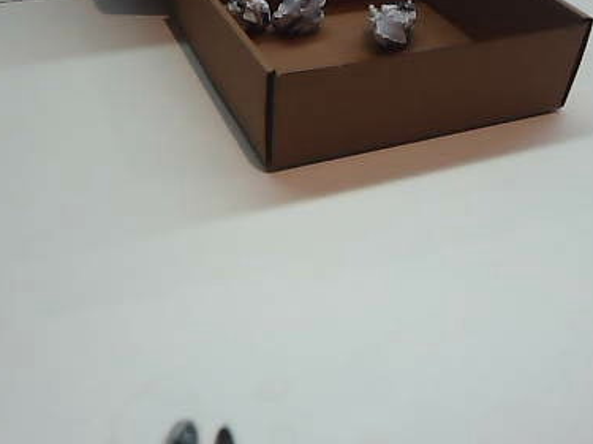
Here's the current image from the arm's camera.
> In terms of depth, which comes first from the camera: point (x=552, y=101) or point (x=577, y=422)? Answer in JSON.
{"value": "point (x=577, y=422)"}
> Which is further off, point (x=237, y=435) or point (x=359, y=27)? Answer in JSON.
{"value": "point (x=359, y=27)"}
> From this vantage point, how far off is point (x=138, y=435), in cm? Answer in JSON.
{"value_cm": 27.7}
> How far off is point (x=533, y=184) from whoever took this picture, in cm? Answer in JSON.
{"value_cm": 40.5}
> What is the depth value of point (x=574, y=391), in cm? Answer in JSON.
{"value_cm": 30.4}
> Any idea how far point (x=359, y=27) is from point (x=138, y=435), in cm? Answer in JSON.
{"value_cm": 36.0}
